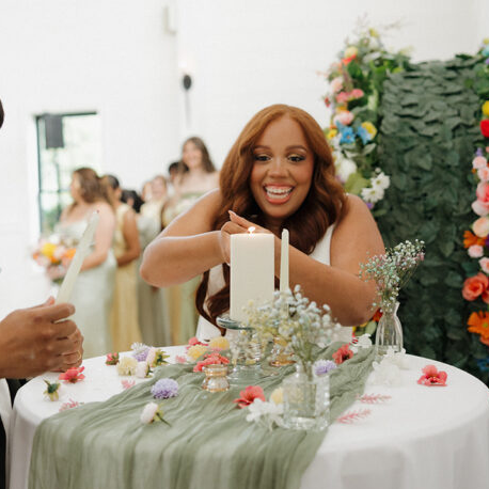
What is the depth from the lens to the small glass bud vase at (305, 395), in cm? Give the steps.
Edge pixels: (307, 364), (307, 430)
Real span across the line of sight ≈ 11.8 cm
Apparent span = 430 − 364 = 66 px
Focal length ≈ 780 px
Distance = focal length × real span / apparent span = 780 × 11.8 / 66 = 139.5 cm
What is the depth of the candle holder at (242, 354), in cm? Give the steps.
Edge pixels: (228, 316), (243, 383)
Real span across the line of sight ≈ 16.1 cm
Apparent span = √((243 − 228)² + (383 − 316)²) = 69 px
Distance = focal length × real span / apparent span = 780 × 16.1 / 69 = 182.0 cm
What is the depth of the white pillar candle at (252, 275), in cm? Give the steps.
Edge pixels: (249, 228), (248, 322)
Real span across the line of sight ≈ 21.1 cm
Apparent span = √((249 − 248)² + (322 − 228)²) = 94 px
Distance = focal length × real span / apparent span = 780 × 21.1 / 94 = 175.1 cm
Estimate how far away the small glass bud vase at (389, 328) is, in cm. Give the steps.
Edge pixels: (385, 304), (391, 355)
Real span across the line of sight ≈ 12.9 cm
Apparent span = √((391 − 385)² + (355 − 304)²) = 51 px
Distance = focal length × real span / apparent span = 780 × 12.9 / 51 = 197.3 cm
